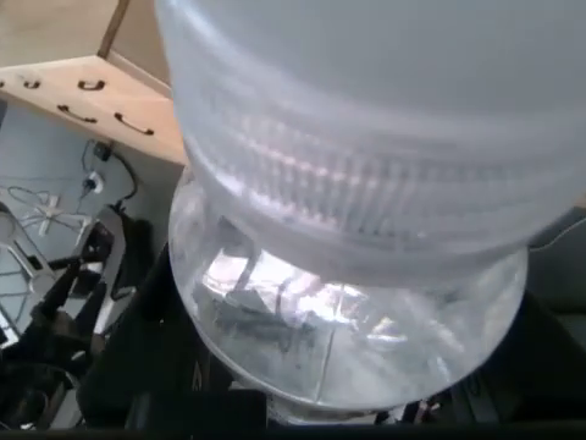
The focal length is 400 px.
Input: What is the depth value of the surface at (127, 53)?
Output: 66.3cm.
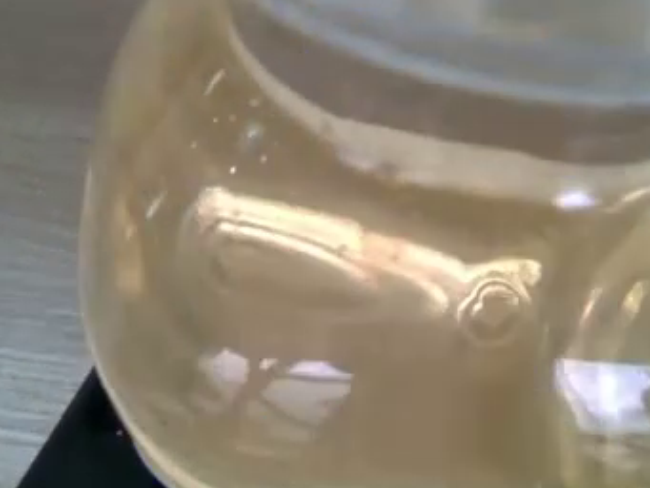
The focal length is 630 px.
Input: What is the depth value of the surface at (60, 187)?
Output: 24.4cm.
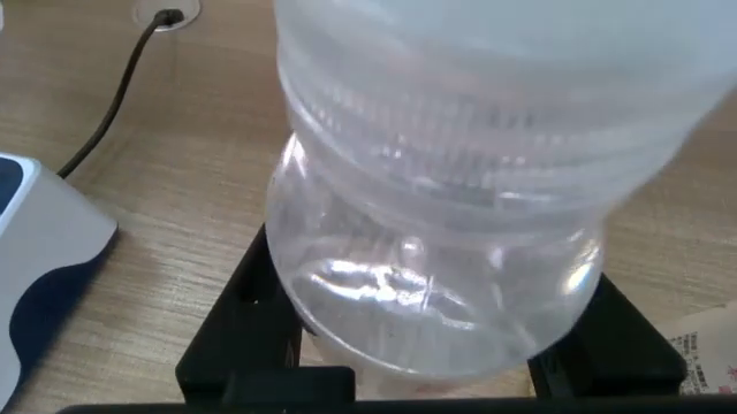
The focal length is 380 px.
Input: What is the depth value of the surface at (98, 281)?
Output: 20.3cm.
